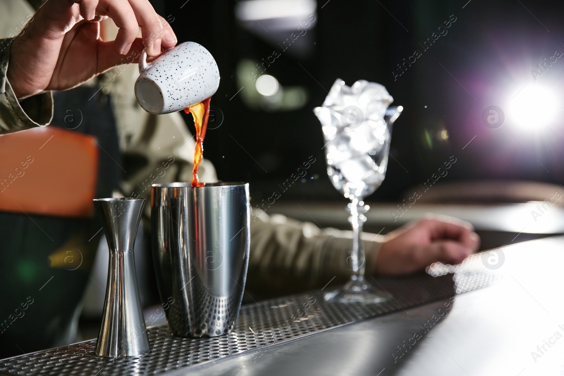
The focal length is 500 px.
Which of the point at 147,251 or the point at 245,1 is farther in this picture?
the point at 245,1

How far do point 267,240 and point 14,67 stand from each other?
62 centimetres

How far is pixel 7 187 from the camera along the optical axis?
87 cm

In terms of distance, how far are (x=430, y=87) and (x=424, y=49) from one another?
219 millimetres

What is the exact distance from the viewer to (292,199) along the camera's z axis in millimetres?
3254

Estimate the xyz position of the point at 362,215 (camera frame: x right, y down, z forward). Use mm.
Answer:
(126, 43, 775)

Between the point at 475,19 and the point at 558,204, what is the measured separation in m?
0.96

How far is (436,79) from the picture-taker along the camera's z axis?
8.97 feet

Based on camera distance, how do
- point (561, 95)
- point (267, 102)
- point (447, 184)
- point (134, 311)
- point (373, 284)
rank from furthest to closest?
1. point (267, 102)
2. point (447, 184)
3. point (561, 95)
4. point (373, 284)
5. point (134, 311)

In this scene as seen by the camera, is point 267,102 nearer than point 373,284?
No

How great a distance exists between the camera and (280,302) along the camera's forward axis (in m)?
0.72

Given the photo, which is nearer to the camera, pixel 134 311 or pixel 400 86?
pixel 134 311

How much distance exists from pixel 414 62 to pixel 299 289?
2.13m

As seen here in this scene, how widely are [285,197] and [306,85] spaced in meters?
0.80

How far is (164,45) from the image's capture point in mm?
563

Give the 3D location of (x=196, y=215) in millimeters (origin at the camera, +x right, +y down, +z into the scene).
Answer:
(-86, 28, 499)

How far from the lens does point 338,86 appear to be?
0.79 meters

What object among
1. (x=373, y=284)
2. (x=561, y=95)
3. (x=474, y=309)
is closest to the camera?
(x=474, y=309)

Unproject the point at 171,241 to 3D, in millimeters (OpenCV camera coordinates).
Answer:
(-113, 55, 508)

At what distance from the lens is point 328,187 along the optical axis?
3195 mm

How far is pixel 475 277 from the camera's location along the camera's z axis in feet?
2.83

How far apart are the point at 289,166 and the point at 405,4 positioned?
1252mm

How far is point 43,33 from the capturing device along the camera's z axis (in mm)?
536
